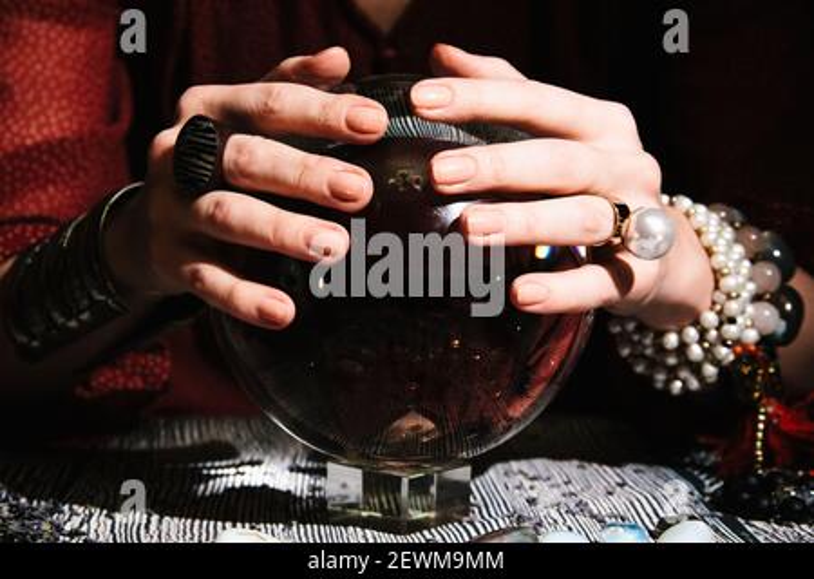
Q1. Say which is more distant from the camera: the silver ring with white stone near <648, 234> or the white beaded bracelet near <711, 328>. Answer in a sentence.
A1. Seen from the camera, of the silver ring with white stone near <648, 234> and the white beaded bracelet near <711, 328> the further one is the white beaded bracelet.

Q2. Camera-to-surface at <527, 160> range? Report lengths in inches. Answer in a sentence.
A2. Looking through the camera, the surface at <527, 160> is about 18.9 inches away.

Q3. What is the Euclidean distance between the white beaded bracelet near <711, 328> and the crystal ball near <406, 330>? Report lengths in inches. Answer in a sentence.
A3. The white beaded bracelet near <711, 328> and the crystal ball near <406, 330> are 6.7 inches apart.

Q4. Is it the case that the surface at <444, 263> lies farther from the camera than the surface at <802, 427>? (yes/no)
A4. No.

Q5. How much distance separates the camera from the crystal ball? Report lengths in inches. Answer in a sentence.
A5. Along the camera's viewing axis, the crystal ball is 18.2 inches out.

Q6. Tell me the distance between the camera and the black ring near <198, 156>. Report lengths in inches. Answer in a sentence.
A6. The distance from the camera to the black ring near <198, 156> comes out to 19.7 inches.

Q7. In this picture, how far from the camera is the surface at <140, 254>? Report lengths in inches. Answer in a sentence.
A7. From the viewpoint of this photo, the surface at <140, 254> is 21.6 inches away.

